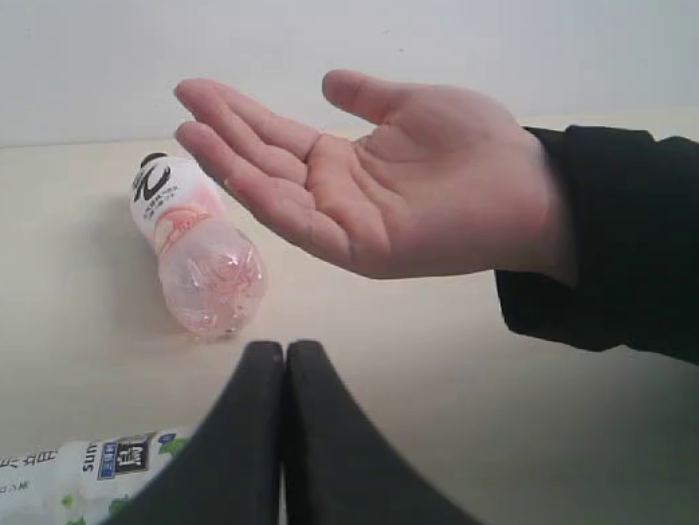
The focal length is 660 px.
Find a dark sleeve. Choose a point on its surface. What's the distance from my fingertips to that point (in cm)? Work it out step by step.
Where the fingertips would meet: pixel (289, 390), depth ≈ 12.0 cm
Dark sleeve: pixel (619, 238), depth ≈ 23.2 cm
Forward = object depth - fingertip depth = 23.2 - 12.0 = 11.2 cm
Right of the fingertips ≈ 11.6 cm
Down from the fingertips ≈ -2.2 cm
Total distance = sqrt(forward^2 + right^2 + down^2) = sqrt(11.2^2 + 11.6^2 + (-2.2)^2) = 16.3 cm
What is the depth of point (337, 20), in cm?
64.4
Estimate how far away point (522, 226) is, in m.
0.23
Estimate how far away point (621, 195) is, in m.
0.23
